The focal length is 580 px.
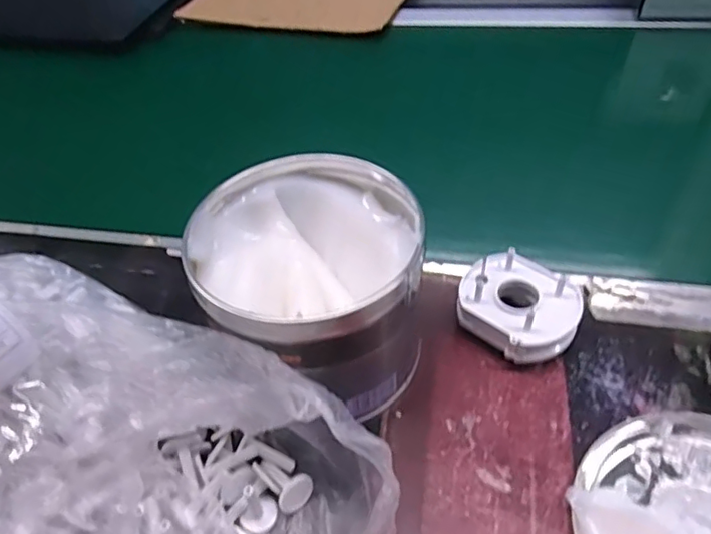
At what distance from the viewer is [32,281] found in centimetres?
30.2

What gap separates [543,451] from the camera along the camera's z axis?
1.055 ft

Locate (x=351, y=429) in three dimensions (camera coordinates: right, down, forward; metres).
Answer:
(-0.002, 0.076, 0.271)

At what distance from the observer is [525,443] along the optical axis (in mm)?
325

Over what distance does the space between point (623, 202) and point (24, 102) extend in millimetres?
813

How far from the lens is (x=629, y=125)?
0.781 m

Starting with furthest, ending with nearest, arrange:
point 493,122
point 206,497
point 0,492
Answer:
point 493,122 → point 206,497 → point 0,492

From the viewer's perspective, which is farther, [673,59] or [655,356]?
[673,59]

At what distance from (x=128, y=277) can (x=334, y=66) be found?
43.8 centimetres

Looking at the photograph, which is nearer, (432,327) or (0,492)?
(0,492)

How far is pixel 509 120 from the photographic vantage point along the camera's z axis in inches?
31.34

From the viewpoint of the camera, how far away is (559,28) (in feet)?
2.278

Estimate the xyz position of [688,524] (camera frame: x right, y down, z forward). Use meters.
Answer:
(0.153, 0.119, 0.278)

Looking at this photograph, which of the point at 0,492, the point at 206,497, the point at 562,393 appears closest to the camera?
the point at 0,492

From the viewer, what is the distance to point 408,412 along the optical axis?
33.8 cm

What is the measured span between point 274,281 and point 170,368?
93 millimetres

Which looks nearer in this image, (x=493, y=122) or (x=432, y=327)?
(x=432, y=327)

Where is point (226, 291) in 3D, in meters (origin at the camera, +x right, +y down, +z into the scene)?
(-0.070, 0.013, 0.308)

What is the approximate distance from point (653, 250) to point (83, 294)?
0.902 meters

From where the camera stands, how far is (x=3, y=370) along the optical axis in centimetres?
24.3

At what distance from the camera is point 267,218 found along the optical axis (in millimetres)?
353

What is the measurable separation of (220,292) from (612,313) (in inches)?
9.91

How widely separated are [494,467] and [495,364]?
0.067 meters
